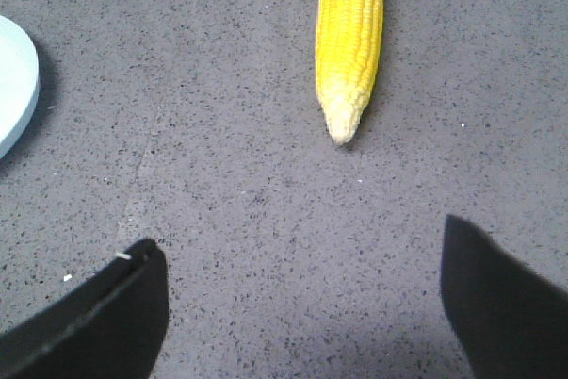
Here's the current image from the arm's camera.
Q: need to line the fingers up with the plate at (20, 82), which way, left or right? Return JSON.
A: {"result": "left"}
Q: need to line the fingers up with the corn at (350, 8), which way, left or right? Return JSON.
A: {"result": "right"}
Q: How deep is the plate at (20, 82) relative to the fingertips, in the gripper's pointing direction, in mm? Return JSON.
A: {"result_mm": 236}
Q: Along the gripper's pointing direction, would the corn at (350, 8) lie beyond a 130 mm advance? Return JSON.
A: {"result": true}
